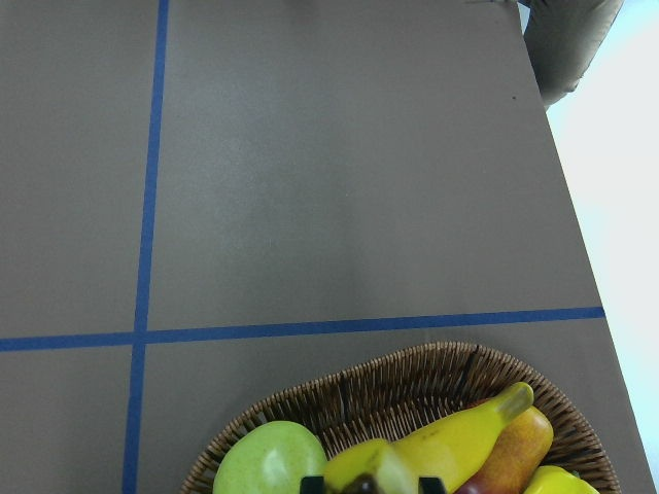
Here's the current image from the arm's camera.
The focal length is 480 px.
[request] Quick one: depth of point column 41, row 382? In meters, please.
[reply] 0.36 m
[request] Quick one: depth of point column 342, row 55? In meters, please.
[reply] 0.50 m
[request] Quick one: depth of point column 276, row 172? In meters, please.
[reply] 0.44 m
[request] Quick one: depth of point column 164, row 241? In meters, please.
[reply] 0.41 m
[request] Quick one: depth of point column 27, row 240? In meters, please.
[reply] 0.40 m
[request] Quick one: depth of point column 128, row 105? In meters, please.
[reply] 0.45 m
